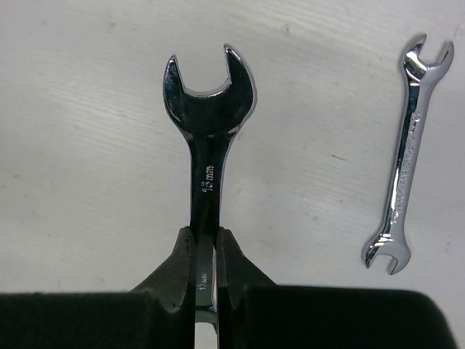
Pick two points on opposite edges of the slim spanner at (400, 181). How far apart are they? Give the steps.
Real span ≈ 12.1 cm
Edge pixels: (385, 255), (426, 64)
Span in pixels = sqrt((426 - 385)^2 + (255 - 64)^2) = 195 px
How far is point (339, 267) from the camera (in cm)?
23.0
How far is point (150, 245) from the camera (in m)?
0.25
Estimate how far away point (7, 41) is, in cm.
20.3
